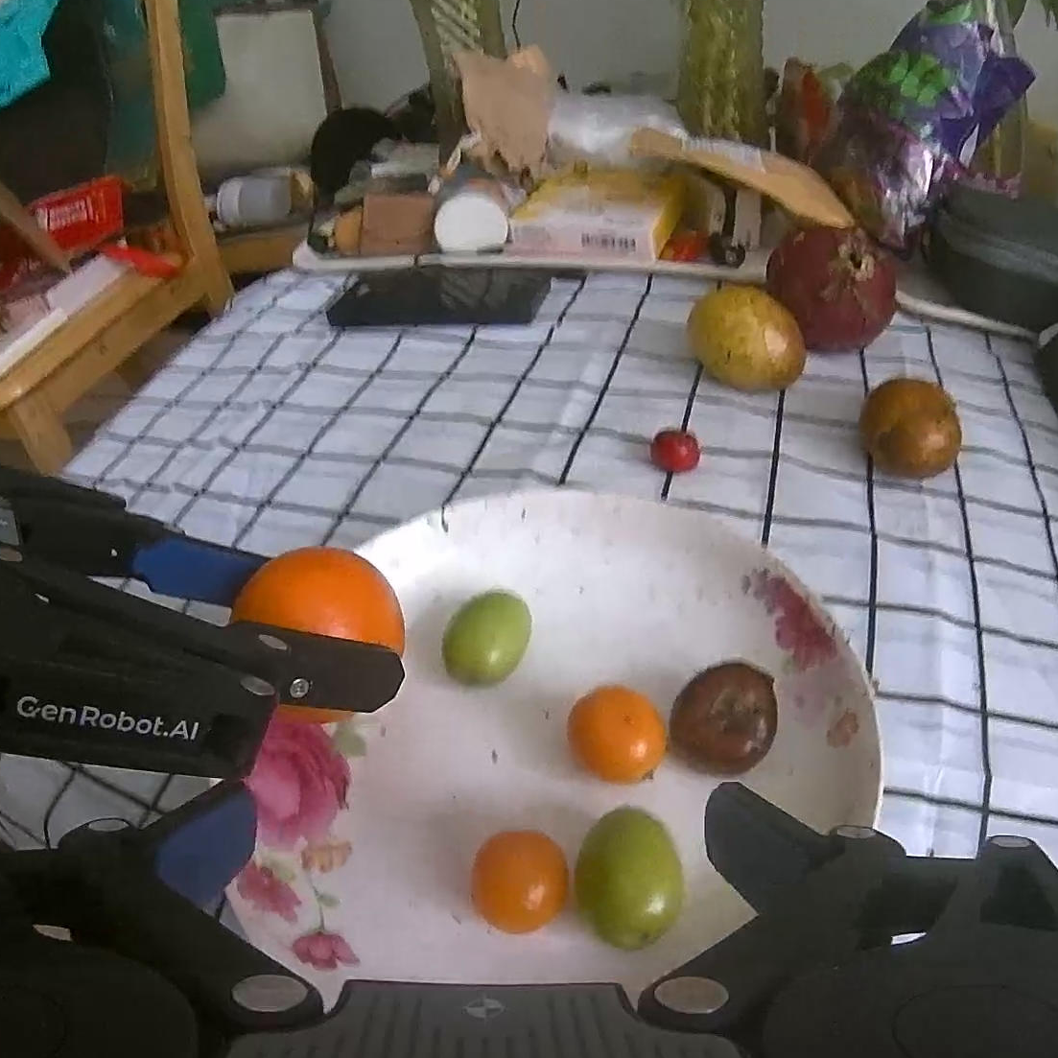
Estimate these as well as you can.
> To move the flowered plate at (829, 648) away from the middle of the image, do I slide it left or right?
right
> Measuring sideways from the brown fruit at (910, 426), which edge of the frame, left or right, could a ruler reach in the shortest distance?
right
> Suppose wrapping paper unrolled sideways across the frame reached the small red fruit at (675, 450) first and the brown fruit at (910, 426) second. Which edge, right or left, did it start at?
left
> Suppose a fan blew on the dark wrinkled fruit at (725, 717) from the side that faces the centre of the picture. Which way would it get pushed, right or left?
right
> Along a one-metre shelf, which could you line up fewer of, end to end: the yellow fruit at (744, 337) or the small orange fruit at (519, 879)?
the yellow fruit
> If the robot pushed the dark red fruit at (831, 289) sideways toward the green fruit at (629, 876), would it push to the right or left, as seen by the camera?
left
